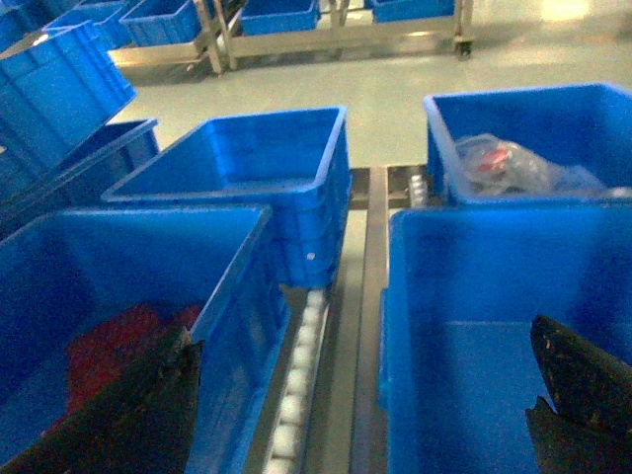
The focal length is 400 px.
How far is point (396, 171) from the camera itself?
891 mm

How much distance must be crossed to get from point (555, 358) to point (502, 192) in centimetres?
59.1

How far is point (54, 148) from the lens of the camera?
2.203 ft

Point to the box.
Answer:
(464,297)

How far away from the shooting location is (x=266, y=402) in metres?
0.461

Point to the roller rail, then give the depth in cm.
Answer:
(301, 375), 47.3 cm

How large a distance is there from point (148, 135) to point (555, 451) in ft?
3.242

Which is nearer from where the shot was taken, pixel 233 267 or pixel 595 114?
pixel 233 267

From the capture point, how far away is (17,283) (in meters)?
0.493

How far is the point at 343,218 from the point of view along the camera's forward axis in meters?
0.736

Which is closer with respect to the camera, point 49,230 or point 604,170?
point 49,230

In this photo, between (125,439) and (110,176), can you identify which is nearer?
(125,439)

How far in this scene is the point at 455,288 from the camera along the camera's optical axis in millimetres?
461

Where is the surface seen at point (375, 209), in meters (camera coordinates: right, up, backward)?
(0.091, 0.068, -0.739)

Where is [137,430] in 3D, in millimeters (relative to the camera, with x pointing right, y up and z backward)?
(-34, -33, -72)

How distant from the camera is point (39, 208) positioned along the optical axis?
61.8 centimetres

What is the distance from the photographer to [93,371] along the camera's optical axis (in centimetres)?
45.9

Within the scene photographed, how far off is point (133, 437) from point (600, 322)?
1.720ft

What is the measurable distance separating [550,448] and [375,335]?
39.6 cm
